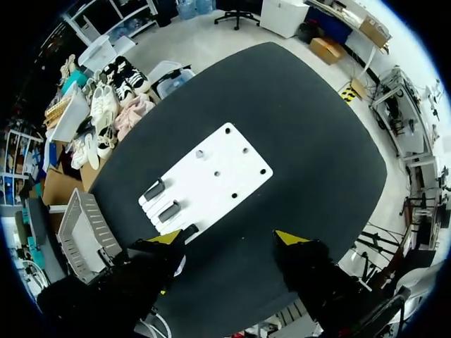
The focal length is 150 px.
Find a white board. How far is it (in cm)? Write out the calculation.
Position in the image: (205, 179)
Endpoints: (181, 159), (225, 213)
Size in pixels = sqrt((225 - 181)^2 + (213 - 159)^2) = 70 px
Physical size ≈ 15.9 cm
Distance from the camera = focal length * physical size / size in pixels = 150 * 15.9 / 70 = 34.1 cm
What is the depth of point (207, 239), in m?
0.321
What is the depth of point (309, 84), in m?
0.346
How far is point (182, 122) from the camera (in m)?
0.345
